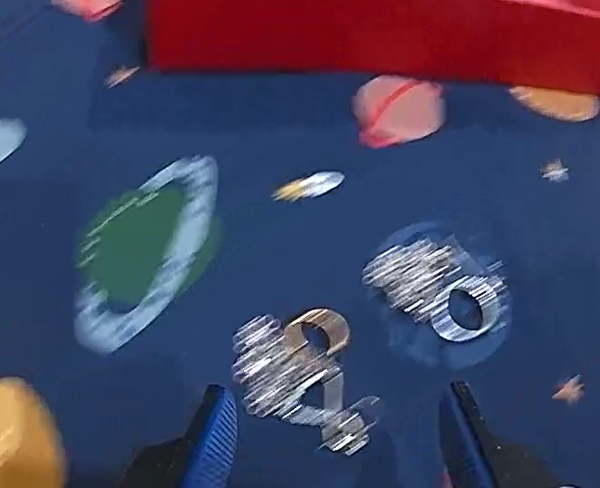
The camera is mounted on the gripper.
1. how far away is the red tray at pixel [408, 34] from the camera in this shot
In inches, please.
8 in.
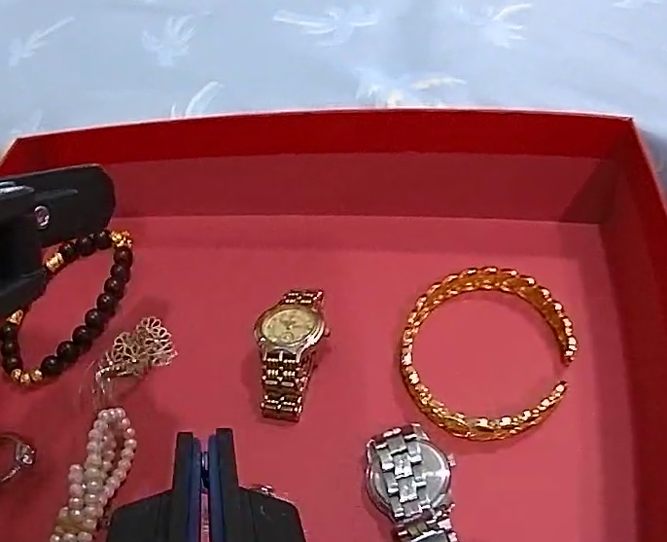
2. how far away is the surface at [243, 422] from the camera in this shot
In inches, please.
7 in.
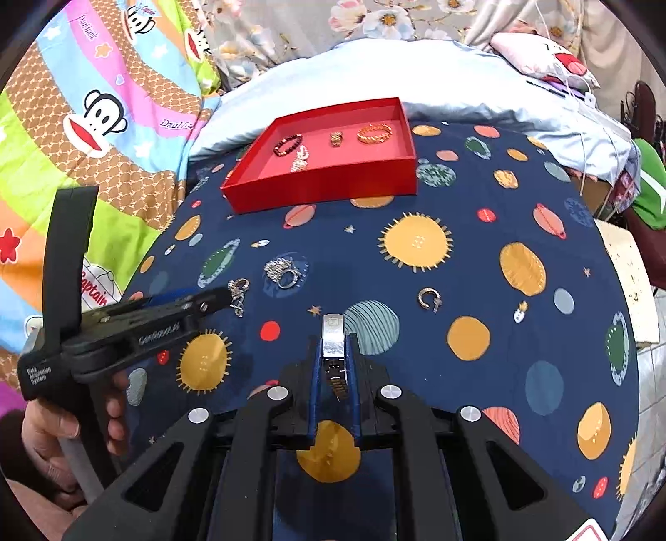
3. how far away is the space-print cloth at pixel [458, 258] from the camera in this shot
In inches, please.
9 in.
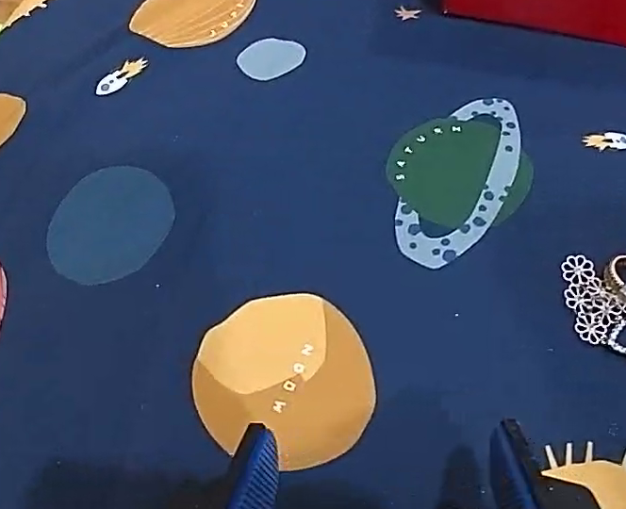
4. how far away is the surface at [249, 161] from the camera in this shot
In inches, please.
7 in.
